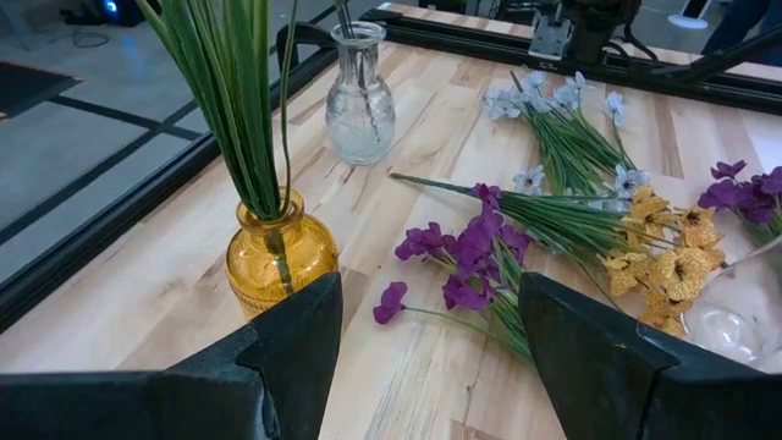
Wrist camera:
| fingertips to the amber vase at column 281, row 256 along approach axis | 9.2 cm |
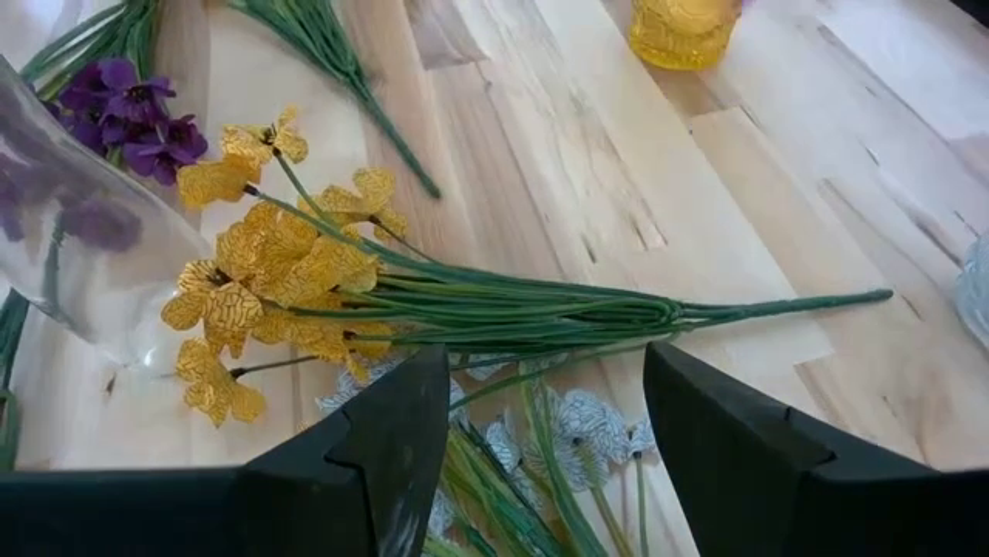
| fingertips to the yellow vase at column 682, row 28 along approach axis | 23.3 cm |
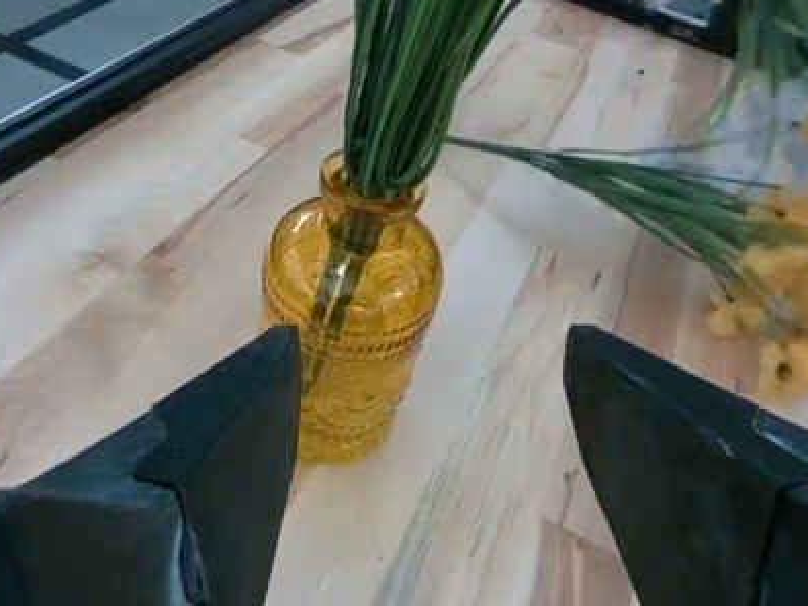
| fingertips to the yellow vase at column 354, row 267 along approach axis | 10.5 cm |
